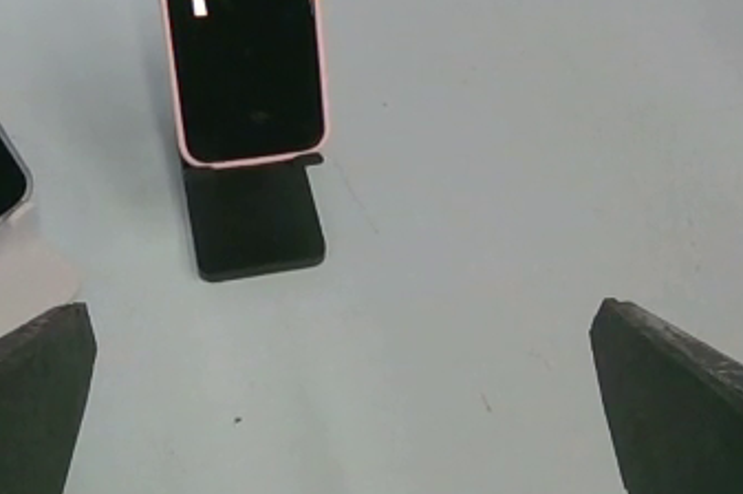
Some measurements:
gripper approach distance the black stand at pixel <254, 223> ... 21.2 cm
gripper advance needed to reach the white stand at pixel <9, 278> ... 17.1 cm
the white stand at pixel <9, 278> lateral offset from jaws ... left 17.6 cm
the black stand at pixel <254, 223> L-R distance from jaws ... left 5.2 cm
